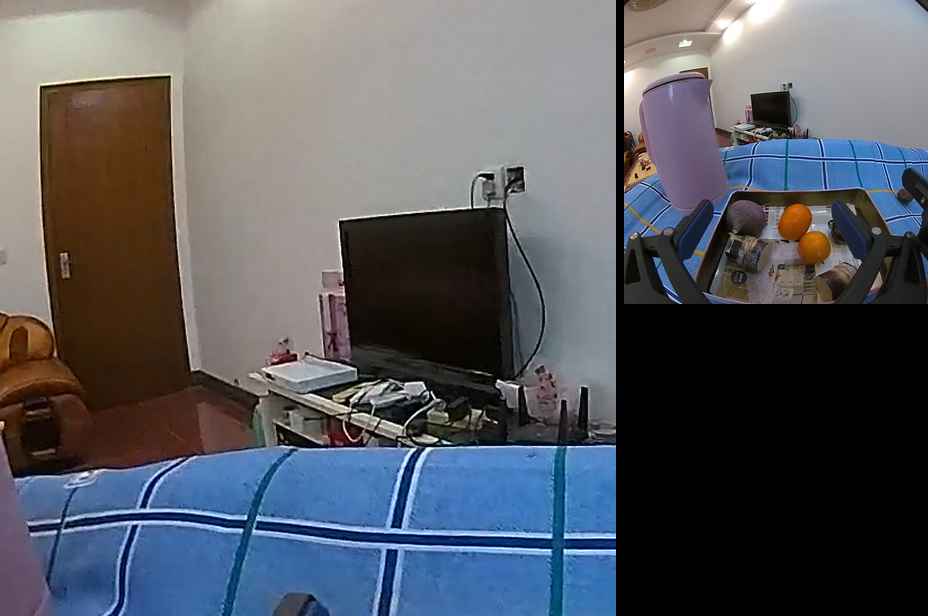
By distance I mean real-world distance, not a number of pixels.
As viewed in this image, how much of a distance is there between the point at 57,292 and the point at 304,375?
7.932ft

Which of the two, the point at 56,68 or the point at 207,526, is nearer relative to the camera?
the point at 207,526

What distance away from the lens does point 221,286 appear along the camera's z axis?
3.967 meters

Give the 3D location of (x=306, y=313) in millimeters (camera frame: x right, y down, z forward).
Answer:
(-10, 24, 2987)

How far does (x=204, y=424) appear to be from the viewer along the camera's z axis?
3713mm

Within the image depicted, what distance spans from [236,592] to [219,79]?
379.9 centimetres

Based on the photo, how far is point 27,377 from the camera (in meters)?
3.203

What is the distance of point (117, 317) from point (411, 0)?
284.4 cm

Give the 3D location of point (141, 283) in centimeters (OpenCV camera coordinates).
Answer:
(-108.5, -18.2, 438.8)

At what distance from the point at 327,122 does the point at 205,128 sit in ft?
5.141

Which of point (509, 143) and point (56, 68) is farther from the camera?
point (56, 68)

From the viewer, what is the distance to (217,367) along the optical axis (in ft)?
13.778

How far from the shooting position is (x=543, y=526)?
11.51 inches

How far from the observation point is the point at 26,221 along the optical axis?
4057 millimetres

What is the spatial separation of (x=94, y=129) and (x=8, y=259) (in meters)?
0.940

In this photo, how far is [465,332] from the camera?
1.824 meters

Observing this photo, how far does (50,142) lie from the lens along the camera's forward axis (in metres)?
4.095

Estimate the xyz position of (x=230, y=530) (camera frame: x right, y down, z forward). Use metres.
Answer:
(-0.044, 0.112, 0.347)

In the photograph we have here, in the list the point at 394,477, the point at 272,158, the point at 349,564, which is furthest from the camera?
the point at 272,158

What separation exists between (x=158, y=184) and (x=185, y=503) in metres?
4.256

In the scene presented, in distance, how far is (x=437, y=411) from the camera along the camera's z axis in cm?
171.2

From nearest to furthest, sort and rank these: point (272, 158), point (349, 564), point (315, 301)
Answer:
point (349, 564) → point (315, 301) → point (272, 158)

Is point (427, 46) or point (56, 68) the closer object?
point (427, 46)
